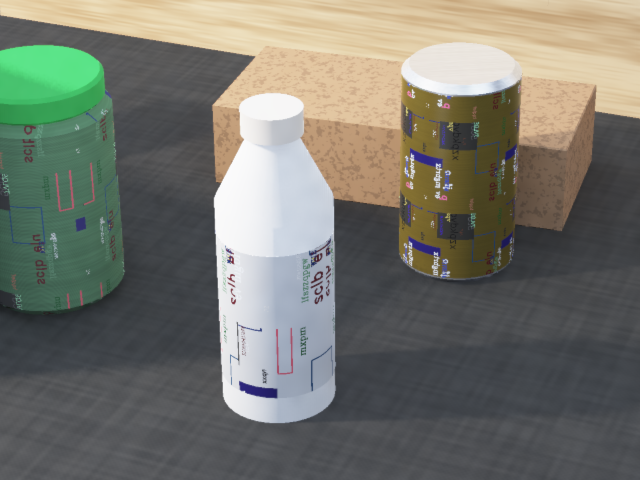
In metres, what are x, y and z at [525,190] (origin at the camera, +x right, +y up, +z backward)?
(0.122, 0.029, -1.039)

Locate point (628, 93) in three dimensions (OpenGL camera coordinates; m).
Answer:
(0.220, 0.105, -1.254)

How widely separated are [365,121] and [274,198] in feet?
0.80

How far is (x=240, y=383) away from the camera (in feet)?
2.86

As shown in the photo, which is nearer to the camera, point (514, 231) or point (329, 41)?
point (514, 231)

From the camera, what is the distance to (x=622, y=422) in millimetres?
874

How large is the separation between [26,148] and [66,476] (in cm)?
17.9

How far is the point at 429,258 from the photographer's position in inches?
38.90

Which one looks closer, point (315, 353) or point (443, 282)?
point (315, 353)

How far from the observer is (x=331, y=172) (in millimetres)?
1075

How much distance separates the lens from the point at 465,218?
970mm

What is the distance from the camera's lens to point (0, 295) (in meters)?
0.96

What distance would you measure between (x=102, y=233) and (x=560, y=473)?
0.939 ft

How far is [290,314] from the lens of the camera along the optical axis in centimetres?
84.7

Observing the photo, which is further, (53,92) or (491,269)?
(491,269)

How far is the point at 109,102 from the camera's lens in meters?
0.94

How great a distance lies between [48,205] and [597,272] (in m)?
0.31

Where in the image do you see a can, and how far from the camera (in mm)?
[459,160], 953 mm
